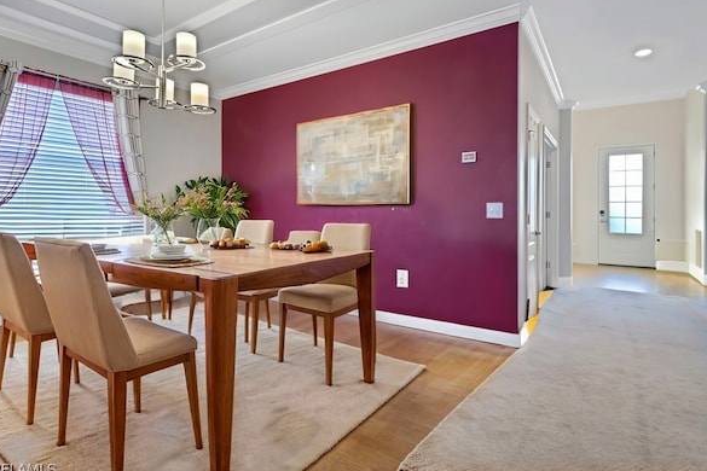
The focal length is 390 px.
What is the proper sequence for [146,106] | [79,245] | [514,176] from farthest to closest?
1. [146,106]
2. [514,176]
3. [79,245]

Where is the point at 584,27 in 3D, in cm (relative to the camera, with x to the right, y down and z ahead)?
(194, -175, 324)

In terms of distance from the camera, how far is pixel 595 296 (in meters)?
4.53

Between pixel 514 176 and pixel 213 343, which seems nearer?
pixel 213 343

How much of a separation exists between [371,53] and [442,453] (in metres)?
3.30

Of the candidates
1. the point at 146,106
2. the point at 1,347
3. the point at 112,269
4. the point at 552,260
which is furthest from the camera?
the point at 552,260

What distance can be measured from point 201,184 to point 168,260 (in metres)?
3.17

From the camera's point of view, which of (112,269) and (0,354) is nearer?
(112,269)

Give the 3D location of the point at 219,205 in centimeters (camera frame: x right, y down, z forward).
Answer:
(-69, -15, 205)

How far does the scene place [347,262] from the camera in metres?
2.05

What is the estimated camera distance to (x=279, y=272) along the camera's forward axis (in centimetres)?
165

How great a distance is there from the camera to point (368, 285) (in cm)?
226

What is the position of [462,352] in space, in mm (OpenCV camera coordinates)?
(793, 847, 2874)

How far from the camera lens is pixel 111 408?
1.40 m

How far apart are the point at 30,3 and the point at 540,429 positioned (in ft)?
14.6

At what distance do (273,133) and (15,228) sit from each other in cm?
253

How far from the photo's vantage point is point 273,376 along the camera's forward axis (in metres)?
2.36

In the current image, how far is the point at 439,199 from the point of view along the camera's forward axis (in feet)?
11.0

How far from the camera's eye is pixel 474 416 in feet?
6.26

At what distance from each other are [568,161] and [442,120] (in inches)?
115

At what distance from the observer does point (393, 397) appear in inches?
83.7

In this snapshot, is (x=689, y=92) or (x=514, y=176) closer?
(x=514, y=176)

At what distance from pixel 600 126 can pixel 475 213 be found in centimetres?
523
